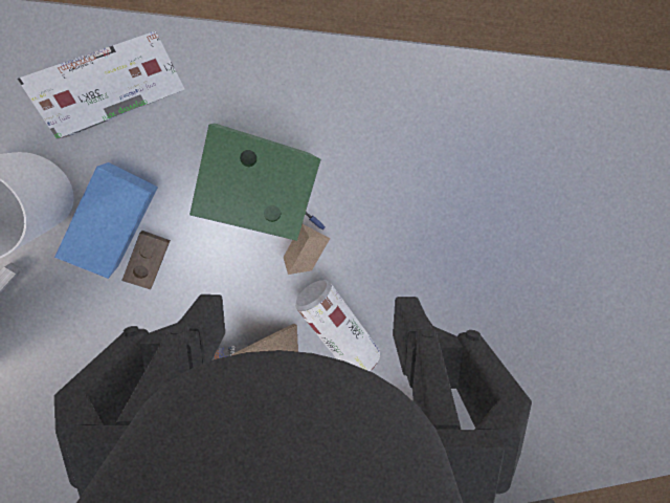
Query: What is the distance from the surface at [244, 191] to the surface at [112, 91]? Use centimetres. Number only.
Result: 16.4
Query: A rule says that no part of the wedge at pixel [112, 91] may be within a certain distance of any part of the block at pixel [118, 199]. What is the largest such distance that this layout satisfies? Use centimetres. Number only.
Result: 3.6
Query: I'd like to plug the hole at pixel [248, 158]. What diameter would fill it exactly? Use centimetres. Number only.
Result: 1.6
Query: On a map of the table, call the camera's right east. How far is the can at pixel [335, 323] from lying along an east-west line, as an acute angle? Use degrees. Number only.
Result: 57
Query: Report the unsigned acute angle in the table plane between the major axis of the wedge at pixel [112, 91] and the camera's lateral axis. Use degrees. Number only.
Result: 21
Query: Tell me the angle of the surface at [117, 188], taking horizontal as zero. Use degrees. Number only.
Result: 0
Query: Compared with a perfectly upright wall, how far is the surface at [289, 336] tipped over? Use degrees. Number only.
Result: 56
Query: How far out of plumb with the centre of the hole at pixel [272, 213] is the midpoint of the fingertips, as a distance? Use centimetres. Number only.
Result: 1.2
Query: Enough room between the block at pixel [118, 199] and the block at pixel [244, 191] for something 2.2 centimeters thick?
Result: Yep
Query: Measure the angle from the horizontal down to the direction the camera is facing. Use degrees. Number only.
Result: 67
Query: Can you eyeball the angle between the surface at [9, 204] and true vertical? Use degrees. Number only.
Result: 90
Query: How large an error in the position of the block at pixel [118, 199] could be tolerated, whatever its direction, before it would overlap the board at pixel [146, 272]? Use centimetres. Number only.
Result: 0.5
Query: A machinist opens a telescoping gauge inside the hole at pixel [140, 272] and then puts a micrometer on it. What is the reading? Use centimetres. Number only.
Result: 1.6
